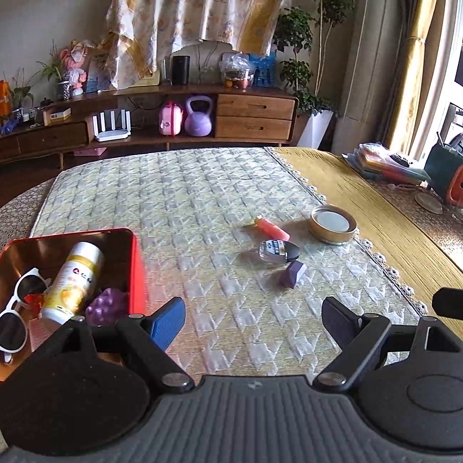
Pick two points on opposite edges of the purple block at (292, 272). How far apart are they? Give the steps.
Real size ≈ 3.7 cm
Edges: (283, 286), (300, 262)
Apparent size = √((300 − 283)² + (286 − 262)²) = 29 px
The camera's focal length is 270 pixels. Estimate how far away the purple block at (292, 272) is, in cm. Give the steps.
Depth = focal length × real size ÷ apparent size = 270 × 3.7 ÷ 29 = 34.4 cm
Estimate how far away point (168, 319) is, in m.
0.112
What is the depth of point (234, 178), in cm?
51.1
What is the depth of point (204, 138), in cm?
156.7
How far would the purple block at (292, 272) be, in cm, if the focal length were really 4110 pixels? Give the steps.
Depth = focal length × real size ÷ apparent size = 4110 × 3.7 ÷ 29 = 524.4 cm
